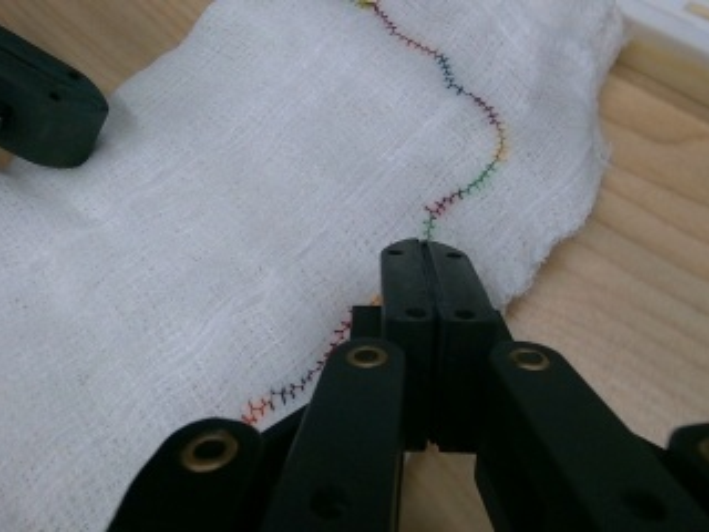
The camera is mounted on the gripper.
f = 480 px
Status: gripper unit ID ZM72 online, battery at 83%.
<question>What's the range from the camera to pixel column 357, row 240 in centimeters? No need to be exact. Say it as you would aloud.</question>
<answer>Thirteen centimetres.</answer>
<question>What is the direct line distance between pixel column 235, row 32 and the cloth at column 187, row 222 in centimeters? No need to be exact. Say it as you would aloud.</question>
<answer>Seven centimetres.</answer>
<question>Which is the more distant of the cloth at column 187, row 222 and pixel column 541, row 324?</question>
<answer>The cloth at column 187, row 222.</answer>
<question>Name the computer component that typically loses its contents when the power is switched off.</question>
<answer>RAM (main memory)</answer>
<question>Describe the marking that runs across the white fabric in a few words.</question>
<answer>A curving line of multicoloured stitches</answer>
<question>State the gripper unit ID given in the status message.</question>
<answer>The gripper unit ID is ZM72.</answer>
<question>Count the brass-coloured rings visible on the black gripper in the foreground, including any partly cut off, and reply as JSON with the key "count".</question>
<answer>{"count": 4}</answer>
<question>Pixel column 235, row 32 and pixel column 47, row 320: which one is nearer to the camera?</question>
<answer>Pixel column 47, row 320.</answer>
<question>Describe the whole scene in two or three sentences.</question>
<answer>A white woven cloth with frayed edges lies on a light wooden surface, with a winding line of colourful stitching across it. A black gripper reaches in from the bottom with its jaws together, in front of the stitching. Another dark object is partly visible at the left edge, and part of a white object shows in the top right corner.</answer>
